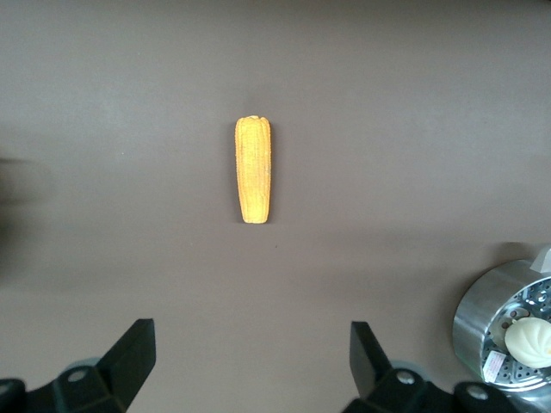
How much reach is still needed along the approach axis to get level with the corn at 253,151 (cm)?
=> Approx. 31.8 cm.
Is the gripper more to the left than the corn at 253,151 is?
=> No
